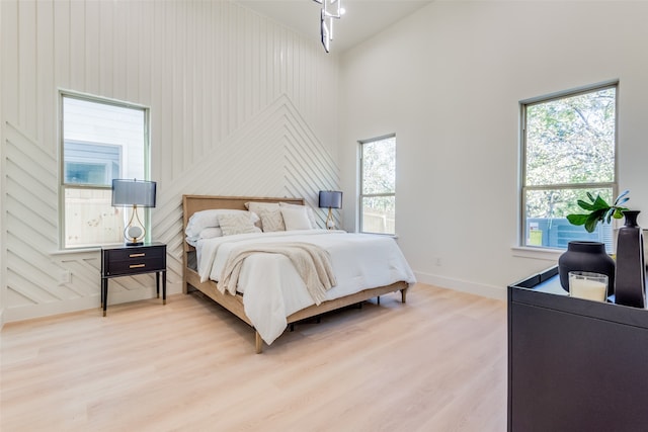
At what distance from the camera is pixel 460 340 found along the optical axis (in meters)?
2.44

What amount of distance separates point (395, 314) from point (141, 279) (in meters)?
2.93

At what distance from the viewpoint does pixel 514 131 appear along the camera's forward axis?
3.42 meters

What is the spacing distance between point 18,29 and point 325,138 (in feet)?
12.8

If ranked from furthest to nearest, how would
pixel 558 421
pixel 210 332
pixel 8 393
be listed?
pixel 210 332, pixel 8 393, pixel 558 421

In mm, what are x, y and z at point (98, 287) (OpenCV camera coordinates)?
(-2437, 778, 3229)

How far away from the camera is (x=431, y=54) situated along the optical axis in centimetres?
419

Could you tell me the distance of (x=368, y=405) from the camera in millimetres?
1652

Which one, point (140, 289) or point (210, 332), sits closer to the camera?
point (210, 332)

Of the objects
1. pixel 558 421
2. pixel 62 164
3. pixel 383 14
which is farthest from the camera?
pixel 383 14

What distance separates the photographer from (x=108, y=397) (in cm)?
172

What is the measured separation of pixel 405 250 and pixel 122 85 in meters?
4.22

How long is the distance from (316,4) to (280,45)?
831mm

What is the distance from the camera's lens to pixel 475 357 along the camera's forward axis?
216 centimetres

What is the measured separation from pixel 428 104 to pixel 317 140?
1.94 metres

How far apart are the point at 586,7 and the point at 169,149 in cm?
472

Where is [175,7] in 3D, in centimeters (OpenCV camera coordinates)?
(-185, -260, 372)

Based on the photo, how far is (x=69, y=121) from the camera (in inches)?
123

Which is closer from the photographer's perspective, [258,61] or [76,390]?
[76,390]

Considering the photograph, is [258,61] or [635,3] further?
[258,61]

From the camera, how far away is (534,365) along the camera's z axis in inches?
40.6

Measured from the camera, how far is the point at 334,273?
8.91 feet

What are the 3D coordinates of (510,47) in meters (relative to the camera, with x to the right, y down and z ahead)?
(2.16, -1.95, 3.45)
